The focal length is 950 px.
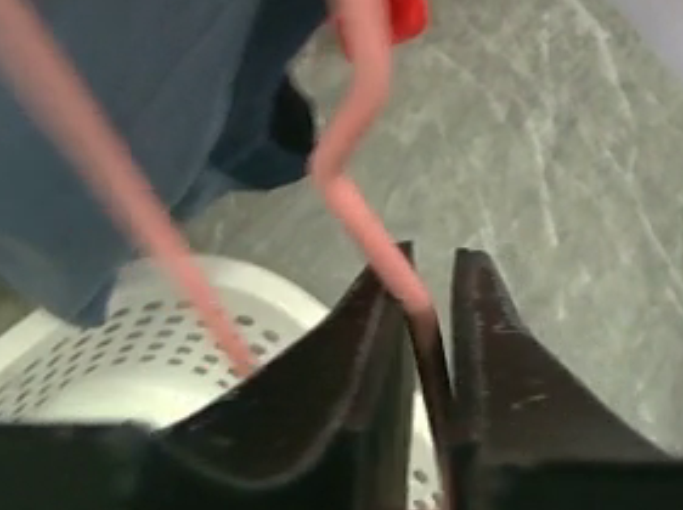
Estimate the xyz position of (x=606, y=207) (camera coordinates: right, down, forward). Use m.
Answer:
(0.164, -0.029, 0.574)

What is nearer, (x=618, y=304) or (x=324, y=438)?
(x=324, y=438)

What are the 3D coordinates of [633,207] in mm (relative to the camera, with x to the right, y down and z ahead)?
(184, -29, 583)

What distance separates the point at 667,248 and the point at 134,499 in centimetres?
58.1

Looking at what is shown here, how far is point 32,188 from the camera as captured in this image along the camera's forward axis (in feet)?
0.79

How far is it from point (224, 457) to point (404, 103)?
475 millimetres

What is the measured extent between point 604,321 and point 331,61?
215 millimetres

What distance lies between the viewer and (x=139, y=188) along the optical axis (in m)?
0.23

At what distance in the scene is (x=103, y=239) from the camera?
0.24 metres

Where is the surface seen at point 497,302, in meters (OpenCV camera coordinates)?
(0.019, 0.006, 0.116)

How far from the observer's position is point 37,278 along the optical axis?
0.904 ft

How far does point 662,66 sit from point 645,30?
0.134ft

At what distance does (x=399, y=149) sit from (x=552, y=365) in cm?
43.4

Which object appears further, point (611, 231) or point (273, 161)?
point (611, 231)

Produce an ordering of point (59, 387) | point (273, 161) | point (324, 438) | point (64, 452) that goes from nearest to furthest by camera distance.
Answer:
point (64, 452)
point (324, 438)
point (273, 161)
point (59, 387)

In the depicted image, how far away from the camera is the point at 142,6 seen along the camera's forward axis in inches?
8.19

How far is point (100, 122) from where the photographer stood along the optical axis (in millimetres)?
231

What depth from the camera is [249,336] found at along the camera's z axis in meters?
0.39

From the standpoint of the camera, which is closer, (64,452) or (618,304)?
(64,452)

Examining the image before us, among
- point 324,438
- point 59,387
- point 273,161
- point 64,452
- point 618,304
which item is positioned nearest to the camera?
point 64,452

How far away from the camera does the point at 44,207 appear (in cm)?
24.2

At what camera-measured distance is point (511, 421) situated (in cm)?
8.1

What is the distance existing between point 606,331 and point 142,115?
15.08 inches
